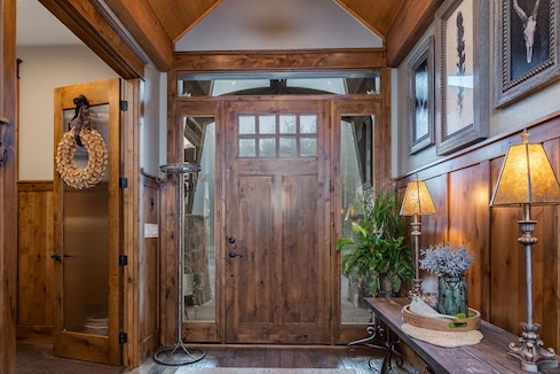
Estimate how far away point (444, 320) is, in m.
1.831
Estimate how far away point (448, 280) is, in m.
1.892
